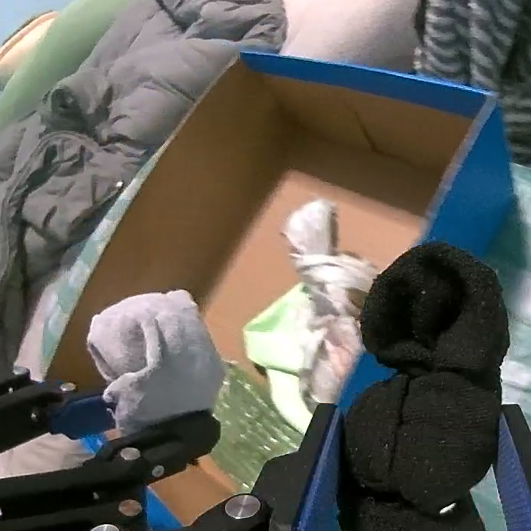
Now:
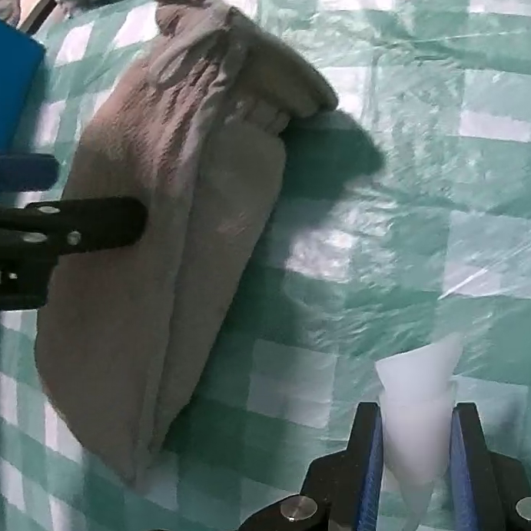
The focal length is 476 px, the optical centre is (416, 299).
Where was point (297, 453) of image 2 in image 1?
out of view
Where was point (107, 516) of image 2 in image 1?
out of view
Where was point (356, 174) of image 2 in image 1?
out of view
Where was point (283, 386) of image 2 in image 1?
out of view
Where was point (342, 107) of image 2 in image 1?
out of view
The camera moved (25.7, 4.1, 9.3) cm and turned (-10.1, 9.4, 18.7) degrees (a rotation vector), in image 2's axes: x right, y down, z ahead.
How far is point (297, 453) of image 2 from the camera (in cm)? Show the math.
Match in image 1: out of view, so can't triangulate
Depth by eye ~ 17.4 cm
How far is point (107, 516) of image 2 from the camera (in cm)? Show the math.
Match in image 1: out of view, so can't triangulate
Depth by eye ~ 19.0 cm
